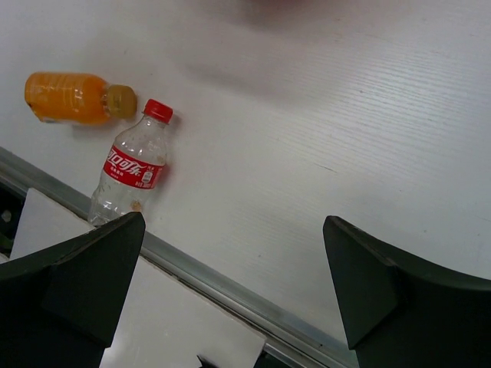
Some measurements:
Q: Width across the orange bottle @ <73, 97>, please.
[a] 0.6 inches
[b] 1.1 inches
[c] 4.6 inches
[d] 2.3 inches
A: [d]
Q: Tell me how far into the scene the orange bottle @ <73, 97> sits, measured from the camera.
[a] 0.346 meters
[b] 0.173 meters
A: [a]
